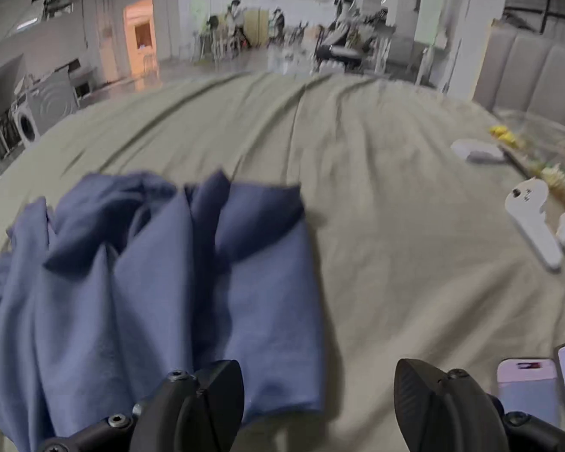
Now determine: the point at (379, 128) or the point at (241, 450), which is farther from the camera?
the point at (379, 128)
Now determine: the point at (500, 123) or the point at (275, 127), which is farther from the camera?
the point at (500, 123)
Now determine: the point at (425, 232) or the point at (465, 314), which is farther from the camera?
the point at (425, 232)
